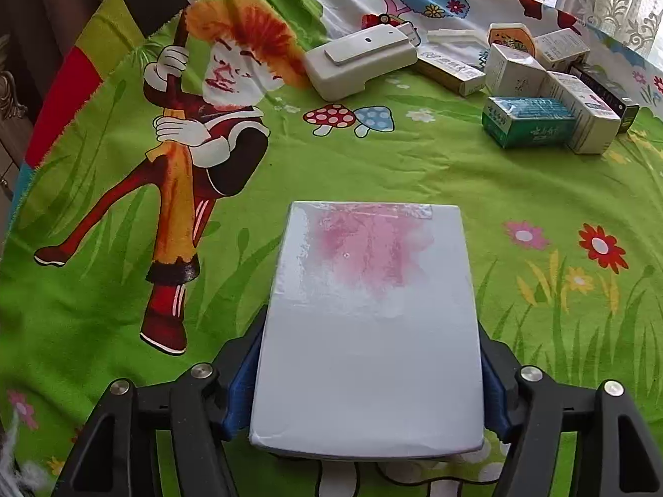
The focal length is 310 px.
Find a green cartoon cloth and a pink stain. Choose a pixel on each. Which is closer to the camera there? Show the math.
Green cartoon cloth: at (607, 266), depth ≈ 13.8 cm
Pink stain: at (371, 246), depth ≈ 10.2 cm
Comparison: 10.2 < 13.8
Closer: pink stain
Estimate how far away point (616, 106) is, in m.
0.206
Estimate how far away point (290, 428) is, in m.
0.065
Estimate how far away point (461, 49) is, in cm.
29.3
